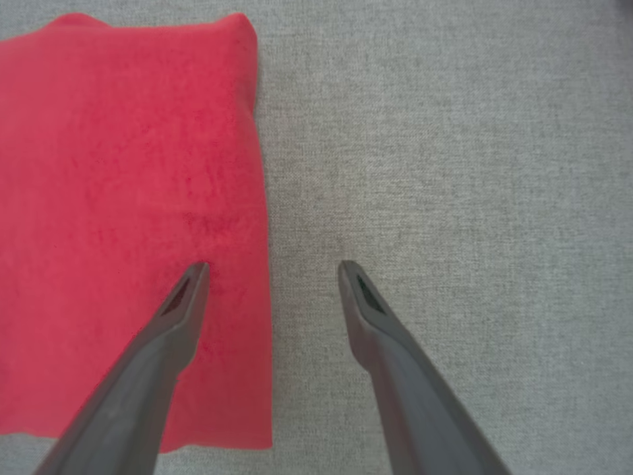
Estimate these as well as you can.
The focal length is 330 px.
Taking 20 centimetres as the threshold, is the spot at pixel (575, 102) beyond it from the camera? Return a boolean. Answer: false
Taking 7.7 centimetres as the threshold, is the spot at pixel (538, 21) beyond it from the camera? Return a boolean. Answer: true
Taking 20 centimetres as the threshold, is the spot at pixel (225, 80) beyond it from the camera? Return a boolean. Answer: false
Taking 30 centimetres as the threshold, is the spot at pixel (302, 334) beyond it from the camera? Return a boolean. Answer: false
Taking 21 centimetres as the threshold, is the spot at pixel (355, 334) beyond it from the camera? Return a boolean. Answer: false
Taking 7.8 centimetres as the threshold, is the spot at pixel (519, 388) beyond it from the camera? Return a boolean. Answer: true
